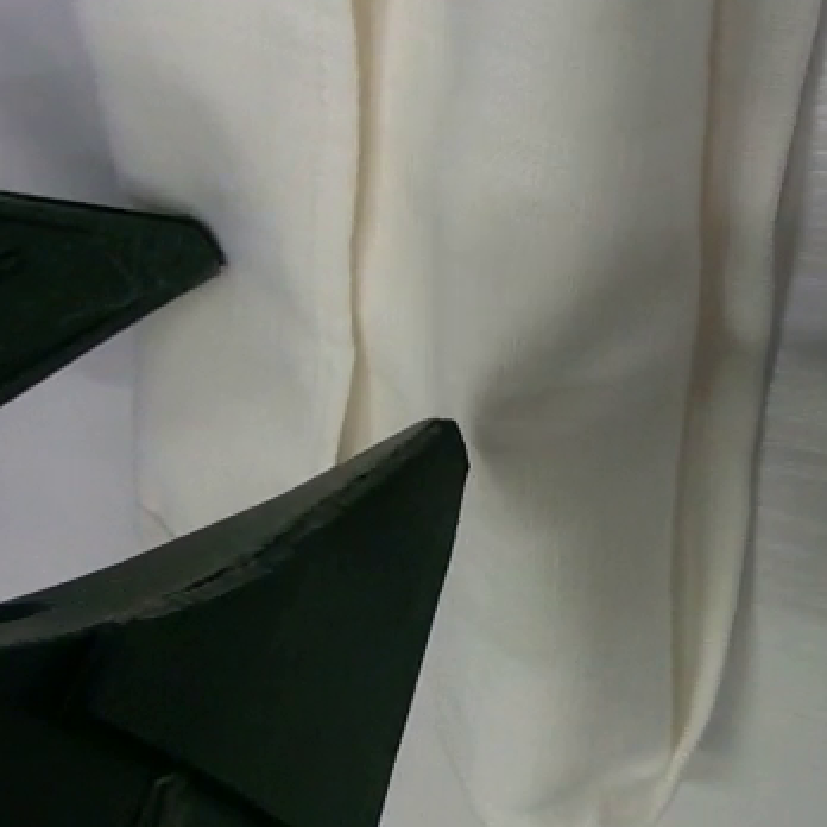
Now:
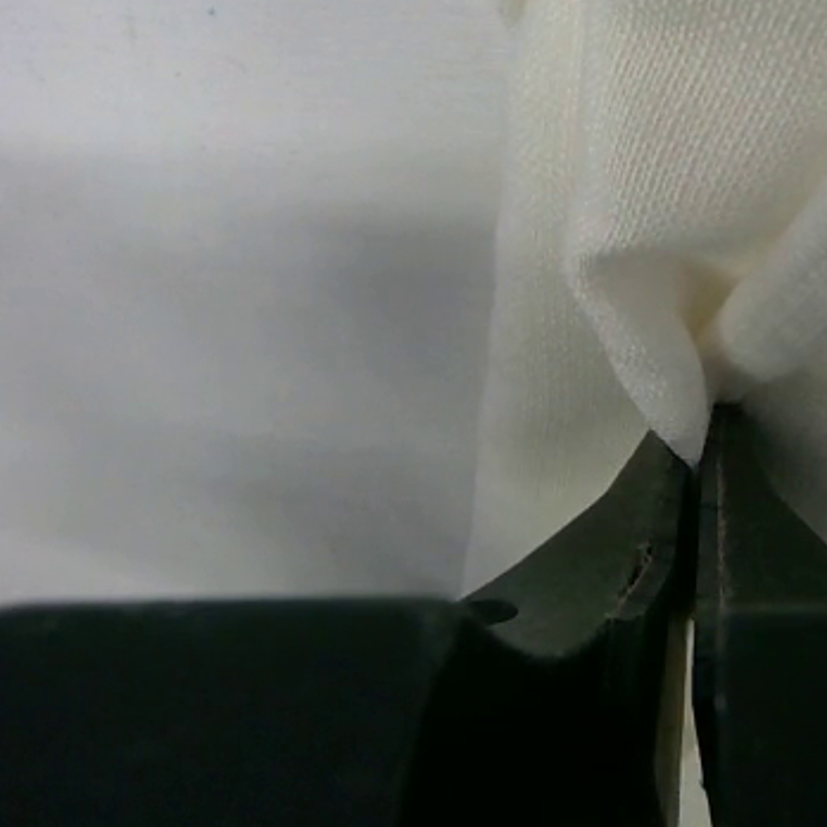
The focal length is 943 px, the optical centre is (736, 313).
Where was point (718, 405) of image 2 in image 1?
moved
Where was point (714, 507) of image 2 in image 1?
on the gripper
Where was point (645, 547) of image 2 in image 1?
on the gripper
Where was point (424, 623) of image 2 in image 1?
on the gripper
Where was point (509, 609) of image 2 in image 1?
on the gripper
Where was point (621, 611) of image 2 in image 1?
on the gripper
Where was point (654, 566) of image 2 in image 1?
on the gripper
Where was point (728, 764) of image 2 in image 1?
on the gripper
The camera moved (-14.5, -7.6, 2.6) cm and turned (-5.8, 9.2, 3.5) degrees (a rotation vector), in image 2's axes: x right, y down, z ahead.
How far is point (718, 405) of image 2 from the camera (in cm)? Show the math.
In image 1: it moved, so can't triangulate
Depth ≈ 14.5 cm
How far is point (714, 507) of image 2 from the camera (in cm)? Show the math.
In image 1: it moves with the camera, so can't triangulate
Depth ≈ 10.2 cm
